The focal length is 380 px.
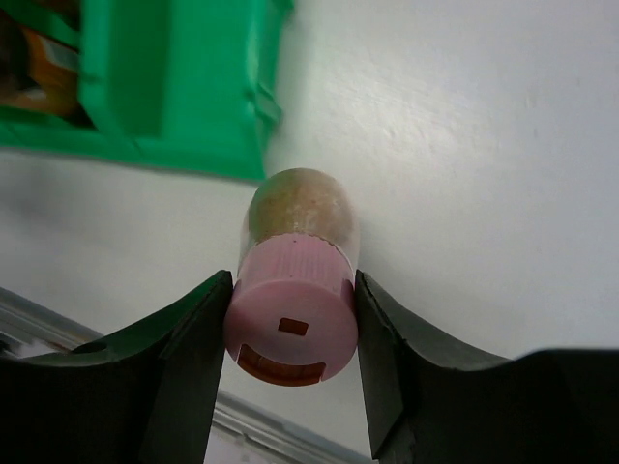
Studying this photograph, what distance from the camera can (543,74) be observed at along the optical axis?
282 millimetres

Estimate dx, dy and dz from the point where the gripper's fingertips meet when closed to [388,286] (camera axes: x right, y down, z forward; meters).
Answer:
(0.073, 0.025, 0.174)

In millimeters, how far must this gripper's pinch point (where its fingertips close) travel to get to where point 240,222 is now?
201

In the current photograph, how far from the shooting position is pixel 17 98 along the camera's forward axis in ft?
0.827

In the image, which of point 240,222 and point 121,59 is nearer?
point 121,59

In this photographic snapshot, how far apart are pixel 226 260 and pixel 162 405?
0.272 metres

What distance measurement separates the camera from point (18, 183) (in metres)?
0.377

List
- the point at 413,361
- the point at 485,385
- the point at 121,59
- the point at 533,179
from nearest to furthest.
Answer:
the point at 485,385, the point at 413,361, the point at 121,59, the point at 533,179

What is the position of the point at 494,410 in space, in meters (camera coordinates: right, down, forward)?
(0.022, 0.021, 0.046)

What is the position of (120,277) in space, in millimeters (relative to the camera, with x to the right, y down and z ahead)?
(-186, 40, 370)

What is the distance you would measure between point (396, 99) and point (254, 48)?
4.83 inches

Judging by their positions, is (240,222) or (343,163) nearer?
(343,163)

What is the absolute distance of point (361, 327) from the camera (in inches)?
5.10

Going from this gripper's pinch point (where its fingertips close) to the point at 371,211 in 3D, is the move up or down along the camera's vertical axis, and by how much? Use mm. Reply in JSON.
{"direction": "up", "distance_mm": 39}

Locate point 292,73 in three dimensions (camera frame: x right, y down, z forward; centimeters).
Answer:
(-1.4, -13.7, 31.6)

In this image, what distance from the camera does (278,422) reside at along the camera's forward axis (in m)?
0.359

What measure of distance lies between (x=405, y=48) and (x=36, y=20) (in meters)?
0.319

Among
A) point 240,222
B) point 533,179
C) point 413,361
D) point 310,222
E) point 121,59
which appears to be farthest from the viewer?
point 240,222

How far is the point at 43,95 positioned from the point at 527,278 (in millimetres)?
390

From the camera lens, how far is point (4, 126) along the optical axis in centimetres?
31.5

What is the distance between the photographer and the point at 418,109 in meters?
0.302

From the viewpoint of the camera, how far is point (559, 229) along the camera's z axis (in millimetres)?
294

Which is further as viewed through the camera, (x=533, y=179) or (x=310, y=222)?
(x=533, y=179)

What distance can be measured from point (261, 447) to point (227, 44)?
37.0 cm

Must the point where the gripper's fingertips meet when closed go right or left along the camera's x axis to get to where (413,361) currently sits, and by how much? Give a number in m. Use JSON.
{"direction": "right", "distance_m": 0.025}

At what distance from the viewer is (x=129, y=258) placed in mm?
365

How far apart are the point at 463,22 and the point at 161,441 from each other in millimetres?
330
